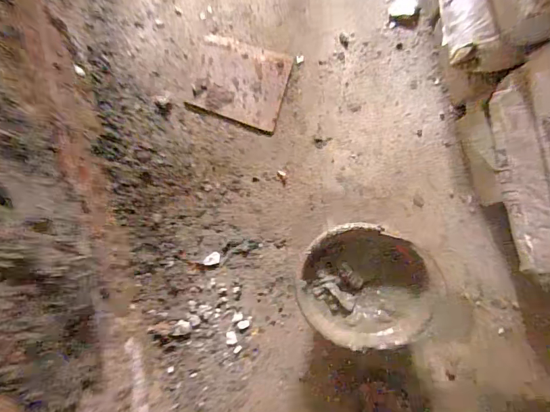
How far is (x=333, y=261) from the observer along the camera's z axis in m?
0.78

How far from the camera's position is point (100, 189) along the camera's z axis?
935mm

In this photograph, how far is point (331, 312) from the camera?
0.79 meters

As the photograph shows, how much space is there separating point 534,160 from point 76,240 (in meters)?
0.80

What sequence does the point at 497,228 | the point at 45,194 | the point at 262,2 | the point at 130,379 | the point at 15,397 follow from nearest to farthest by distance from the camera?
the point at 15,397 → the point at 45,194 → the point at 130,379 → the point at 497,228 → the point at 262,2

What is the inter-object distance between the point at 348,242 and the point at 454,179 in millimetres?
319

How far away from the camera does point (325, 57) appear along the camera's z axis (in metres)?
0.96

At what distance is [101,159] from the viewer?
94.5 centimetres

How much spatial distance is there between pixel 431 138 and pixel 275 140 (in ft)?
1.17

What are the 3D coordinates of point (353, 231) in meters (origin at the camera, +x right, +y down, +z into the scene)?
(0.146, 0.047, 0.762)

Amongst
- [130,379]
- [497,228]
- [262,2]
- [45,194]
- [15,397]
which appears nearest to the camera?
[15,397]

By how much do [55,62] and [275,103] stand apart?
49.6 cm

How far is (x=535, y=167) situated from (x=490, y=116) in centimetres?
13.3

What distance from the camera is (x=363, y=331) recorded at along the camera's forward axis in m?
0.77

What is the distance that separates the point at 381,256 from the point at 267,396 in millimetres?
411

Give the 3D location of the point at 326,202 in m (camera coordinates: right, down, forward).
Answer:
(0.116, -0.008, 0.923)

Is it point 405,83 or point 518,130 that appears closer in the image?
point 518,130

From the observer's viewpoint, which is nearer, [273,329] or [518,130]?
[518,130]

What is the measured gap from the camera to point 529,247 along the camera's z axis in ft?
2.48

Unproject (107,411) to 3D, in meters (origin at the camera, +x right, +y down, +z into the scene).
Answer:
(-0.285, 0.350, 0.692)

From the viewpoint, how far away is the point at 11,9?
0.73 m

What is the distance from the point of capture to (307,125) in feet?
3.12
